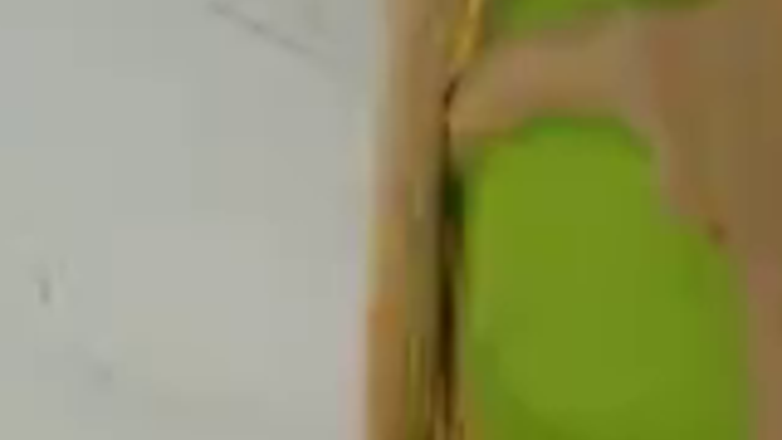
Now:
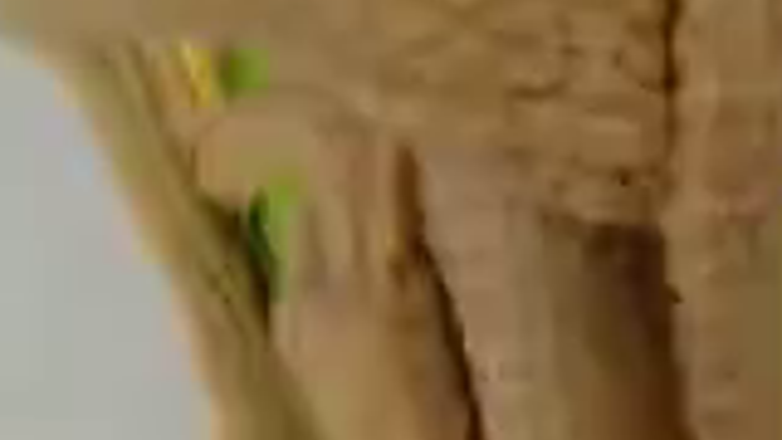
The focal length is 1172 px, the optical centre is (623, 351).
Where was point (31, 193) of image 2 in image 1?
out of view
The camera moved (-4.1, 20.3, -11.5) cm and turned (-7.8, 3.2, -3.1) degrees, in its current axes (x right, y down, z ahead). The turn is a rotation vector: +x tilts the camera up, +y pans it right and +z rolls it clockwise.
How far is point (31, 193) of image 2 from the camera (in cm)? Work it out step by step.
Match in image 1: out of view, so can't triangulate
Depth ≈ 55.3 cm
